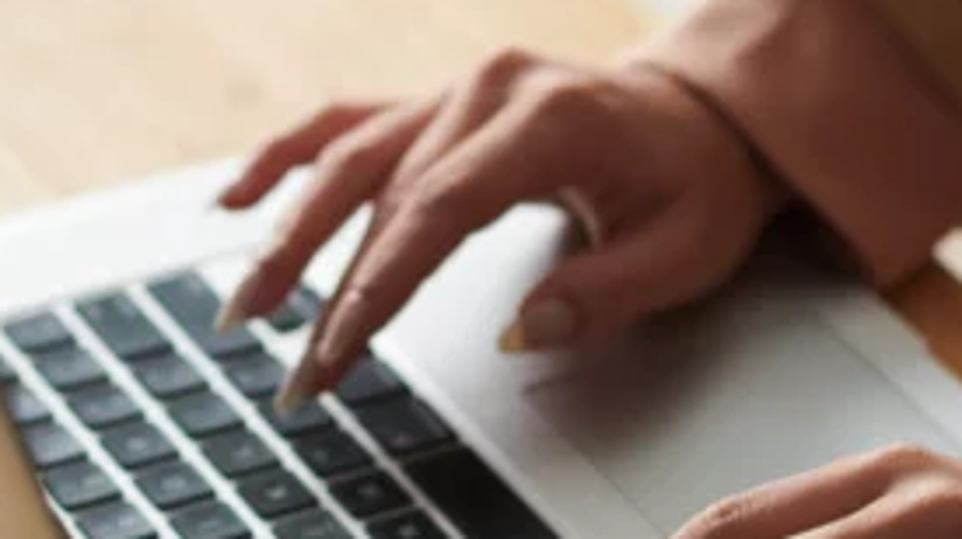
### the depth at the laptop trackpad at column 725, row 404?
1.37 m.

